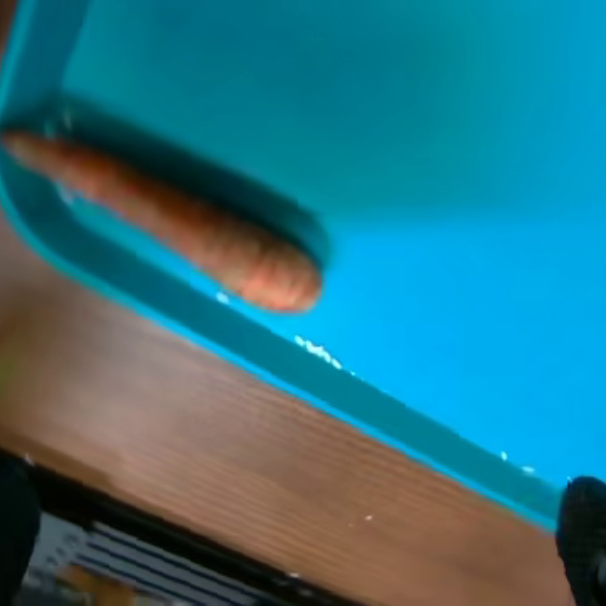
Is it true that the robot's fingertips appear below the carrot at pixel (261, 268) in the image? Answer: yes
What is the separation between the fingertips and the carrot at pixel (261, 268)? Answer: 11.5 centimeters
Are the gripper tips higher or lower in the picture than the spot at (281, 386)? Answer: lower
